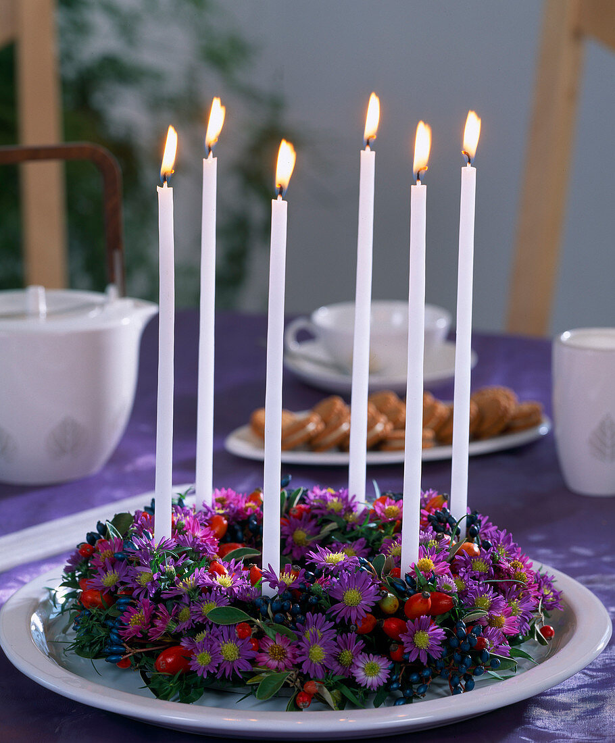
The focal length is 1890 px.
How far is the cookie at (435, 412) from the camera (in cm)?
170.6
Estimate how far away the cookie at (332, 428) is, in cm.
167.9
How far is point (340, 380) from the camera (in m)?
2.114
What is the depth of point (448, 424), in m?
1.716
